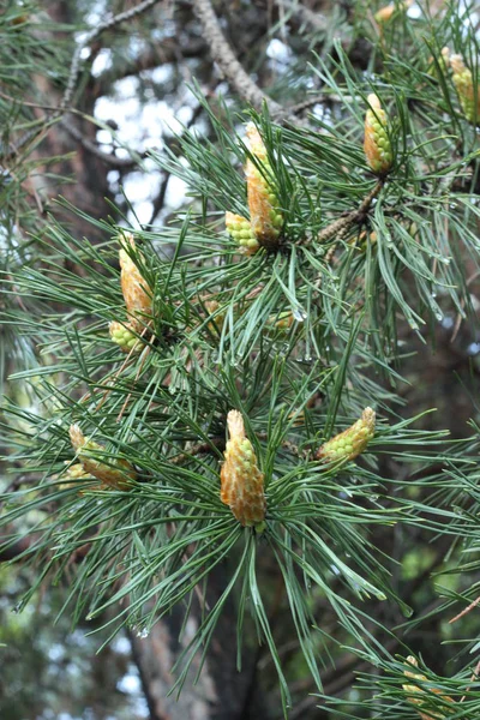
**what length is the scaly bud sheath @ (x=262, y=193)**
40 mm

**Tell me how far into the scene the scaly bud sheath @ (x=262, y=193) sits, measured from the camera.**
436 mm

